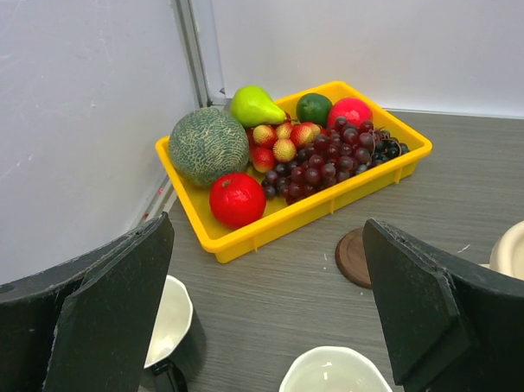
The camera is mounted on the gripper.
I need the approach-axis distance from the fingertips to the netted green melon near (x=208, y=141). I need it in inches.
Around 10 inches forward.
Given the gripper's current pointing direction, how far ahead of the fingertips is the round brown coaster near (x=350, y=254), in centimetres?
Close to 13 centimetres.
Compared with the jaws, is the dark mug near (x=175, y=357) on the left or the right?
Left, as far as I can tell.
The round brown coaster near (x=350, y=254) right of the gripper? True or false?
True.
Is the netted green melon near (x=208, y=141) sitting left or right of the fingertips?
Left, that's it.
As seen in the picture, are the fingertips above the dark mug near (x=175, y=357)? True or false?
True.
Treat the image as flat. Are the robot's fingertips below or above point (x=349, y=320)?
In the image, the robot's fingertips are above point (x=349, y=320).
